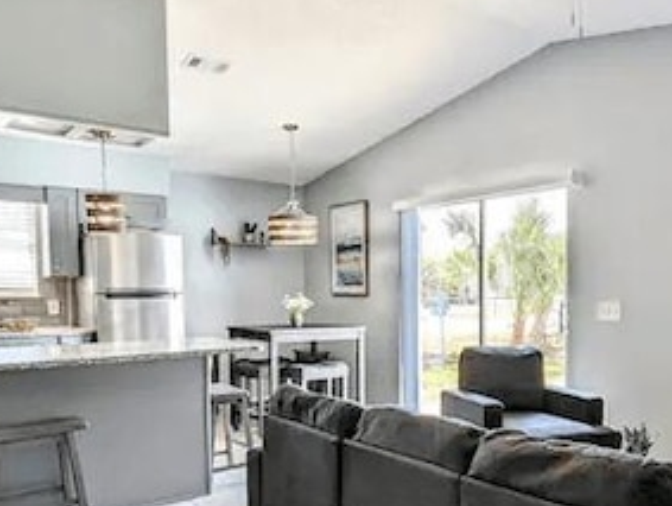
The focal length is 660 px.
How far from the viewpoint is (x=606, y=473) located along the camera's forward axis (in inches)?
55.2

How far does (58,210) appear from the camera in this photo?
629cm

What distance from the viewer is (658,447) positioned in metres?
3.97

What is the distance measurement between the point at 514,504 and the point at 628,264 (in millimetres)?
3152

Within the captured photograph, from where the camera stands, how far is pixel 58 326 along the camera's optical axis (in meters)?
6.34

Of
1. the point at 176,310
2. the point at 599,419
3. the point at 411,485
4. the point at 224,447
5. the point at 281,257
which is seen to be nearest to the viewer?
the point at 411,485

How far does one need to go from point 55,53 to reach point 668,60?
11.7 feet

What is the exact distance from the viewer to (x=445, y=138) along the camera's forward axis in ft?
19.3

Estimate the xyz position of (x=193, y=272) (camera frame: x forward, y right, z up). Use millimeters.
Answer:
(7326, -1467, -246)

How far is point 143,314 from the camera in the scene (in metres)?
6.19

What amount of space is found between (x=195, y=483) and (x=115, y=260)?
8.80 feet

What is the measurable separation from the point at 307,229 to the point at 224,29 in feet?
5.03

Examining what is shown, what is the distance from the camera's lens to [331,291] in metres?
7.42

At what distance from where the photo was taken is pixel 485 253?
565 cm

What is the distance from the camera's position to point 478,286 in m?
5.69

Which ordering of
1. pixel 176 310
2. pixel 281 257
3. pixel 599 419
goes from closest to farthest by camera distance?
pixel 599 419 → pixel 176 310 → pixel 281 257

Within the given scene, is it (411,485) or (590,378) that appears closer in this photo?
(411,485)

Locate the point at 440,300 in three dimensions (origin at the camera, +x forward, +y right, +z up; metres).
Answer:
(6.13, 1.02, -0.47)

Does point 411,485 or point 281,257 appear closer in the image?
point 411,485

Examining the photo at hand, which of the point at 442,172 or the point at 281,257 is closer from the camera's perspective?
the point at 442,172

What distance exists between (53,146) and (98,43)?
2732 millimetres

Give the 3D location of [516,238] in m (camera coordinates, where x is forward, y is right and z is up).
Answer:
(5.34, 1.52, 0.10)

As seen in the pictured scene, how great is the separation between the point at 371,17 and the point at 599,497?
11.8 ft
